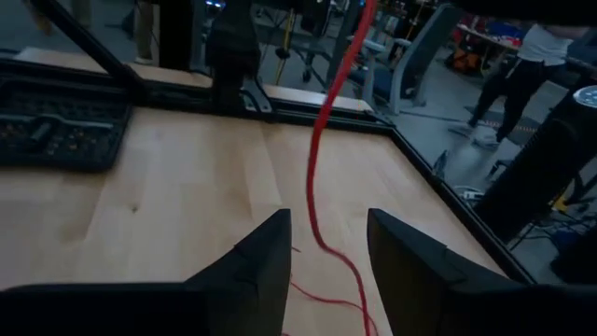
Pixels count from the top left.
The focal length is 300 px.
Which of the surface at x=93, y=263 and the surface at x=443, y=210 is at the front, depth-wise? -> The surface at x=93, y=263, by the look of it.
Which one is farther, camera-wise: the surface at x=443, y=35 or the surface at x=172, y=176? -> The surface at x=443, y=35, I'd say.
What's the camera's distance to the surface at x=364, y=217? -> It's about 44.3 centimetres away.
